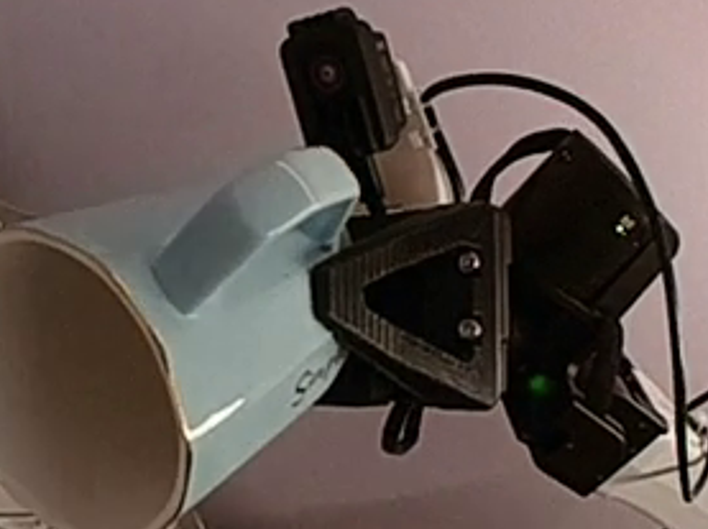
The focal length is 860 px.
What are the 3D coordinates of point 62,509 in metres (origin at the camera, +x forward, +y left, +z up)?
(0.204, 0.073, -0.062)

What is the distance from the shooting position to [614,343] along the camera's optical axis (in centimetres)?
37.4

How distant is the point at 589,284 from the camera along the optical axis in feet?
1.16

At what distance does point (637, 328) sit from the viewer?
655 mm

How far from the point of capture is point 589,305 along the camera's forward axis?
1.175 feet

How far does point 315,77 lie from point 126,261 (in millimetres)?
152

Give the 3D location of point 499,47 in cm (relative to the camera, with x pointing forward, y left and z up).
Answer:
(66.9, -11.8, 17.2)

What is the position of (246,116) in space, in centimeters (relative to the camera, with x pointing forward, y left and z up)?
(69.8, 8.7, 12.2)

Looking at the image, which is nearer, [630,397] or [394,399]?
[394,399]

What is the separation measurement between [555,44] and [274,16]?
0.743 ft

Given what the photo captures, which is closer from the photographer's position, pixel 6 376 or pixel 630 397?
pixel 6 376

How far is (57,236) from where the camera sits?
0.588ft

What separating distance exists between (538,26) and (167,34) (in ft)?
0.99

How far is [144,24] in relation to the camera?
692 millimetres

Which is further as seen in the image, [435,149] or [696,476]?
[696,476]

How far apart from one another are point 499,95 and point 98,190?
1.135ft

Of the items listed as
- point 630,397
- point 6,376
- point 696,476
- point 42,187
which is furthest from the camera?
point 42,187

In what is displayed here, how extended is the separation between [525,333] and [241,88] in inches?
15.84

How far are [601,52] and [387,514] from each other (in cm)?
43.2

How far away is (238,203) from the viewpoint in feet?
0.57

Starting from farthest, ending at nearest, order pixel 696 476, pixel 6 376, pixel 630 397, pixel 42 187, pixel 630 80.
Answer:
pixel 42 187 > pixel 630 80 > pixel 696 476 > pixel 630 397 > pixel 6 376

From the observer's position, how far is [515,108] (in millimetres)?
676

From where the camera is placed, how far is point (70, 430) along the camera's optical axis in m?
0.21
